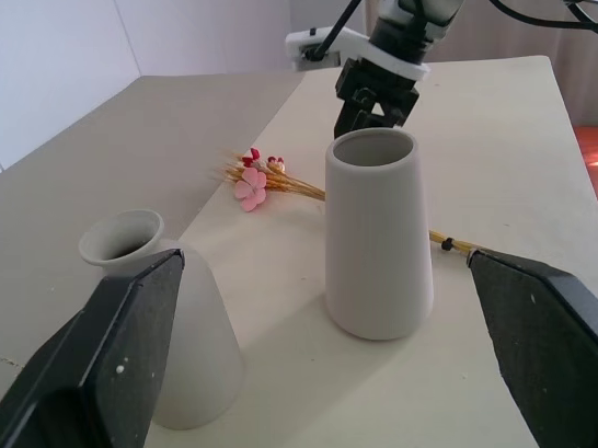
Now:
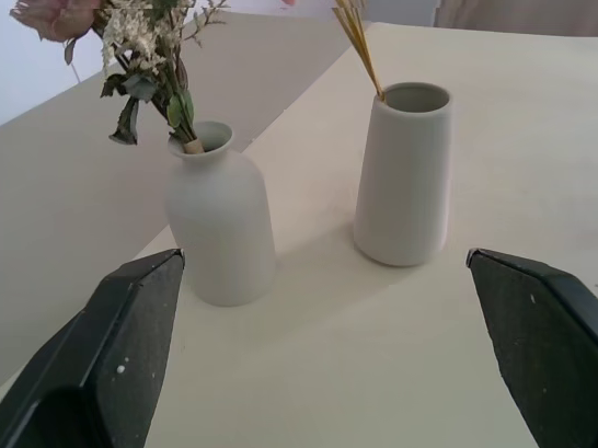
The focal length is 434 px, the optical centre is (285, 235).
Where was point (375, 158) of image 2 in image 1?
[339, 223]
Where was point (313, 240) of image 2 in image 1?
[283, 320]
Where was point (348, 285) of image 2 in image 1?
[333, 372]
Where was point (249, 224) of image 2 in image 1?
[201, 326]
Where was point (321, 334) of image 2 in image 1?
[310, 445]
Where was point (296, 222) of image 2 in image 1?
[261, 301]
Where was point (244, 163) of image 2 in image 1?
hidden
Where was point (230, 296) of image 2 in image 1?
[193, 412]
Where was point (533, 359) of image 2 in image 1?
on the gripper
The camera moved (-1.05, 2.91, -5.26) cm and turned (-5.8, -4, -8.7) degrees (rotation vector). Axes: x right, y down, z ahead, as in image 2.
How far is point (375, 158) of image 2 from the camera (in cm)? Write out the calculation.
Match in image 1: (339, 223)
Lens distortion: small
Without the rotation = (339, 223) rotated by (5.8, 4, 8.7) degrees = (375, 189)
Disparity in y = 189 - 158 = 31 px
Pixels from centre = 189 - 235 = -46 px
Depth = (focal length * move down - pixels from centre * move ahead) / disparity = (434 * 2.91 - (-46) * (-5.26)) / 31 = (1262.94 - 241.96) / 31 = 1020.98 / 31 = 32.9 cm
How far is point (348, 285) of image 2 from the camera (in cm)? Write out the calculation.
Match in image 1: (333, 372)
Lens distortion: small
Without the rotation = (333, 372) rotated by (5.8, 4, 8.7) degrees = (344, 334)
Disparity in y = 334 - 285 = 49 px
Pixels from centre = 334 - 235 = 99 px
Depth = (focal length * move down - pixels from centre * move ahead) / disparity = (434 * 2.91 - 99 * (-5.26)) / 49 = (1262.94 - (-520.74)) / 49 = 1783.68 / 49 = 36.4 cm
